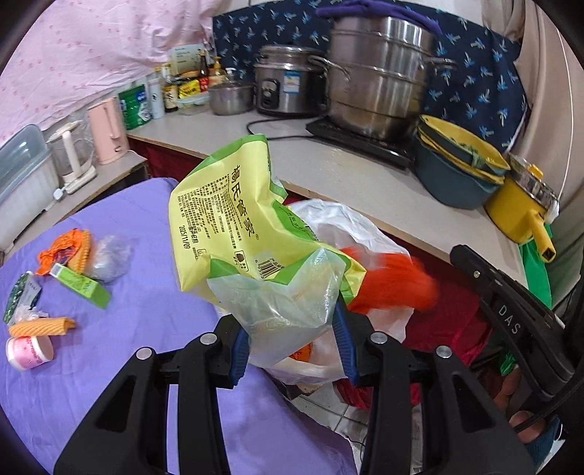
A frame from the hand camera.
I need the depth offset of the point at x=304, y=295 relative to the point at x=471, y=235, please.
Looks like -24.0cm.
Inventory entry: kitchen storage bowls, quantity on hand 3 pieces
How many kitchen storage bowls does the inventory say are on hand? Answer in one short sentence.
The inventory lists 3 pieces on hand.
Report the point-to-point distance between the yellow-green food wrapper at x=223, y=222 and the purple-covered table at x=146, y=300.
Roughly 24.9cm in a straight line.
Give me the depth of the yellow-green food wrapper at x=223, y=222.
That's 10.0cm.
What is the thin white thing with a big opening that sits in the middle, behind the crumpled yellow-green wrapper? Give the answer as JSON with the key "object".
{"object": "plastic bag"}
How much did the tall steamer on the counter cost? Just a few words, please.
Can't tell from the photo.
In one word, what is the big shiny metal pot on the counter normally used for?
Cooking
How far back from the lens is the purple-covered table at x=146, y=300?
Its depth is about 25.5cm.
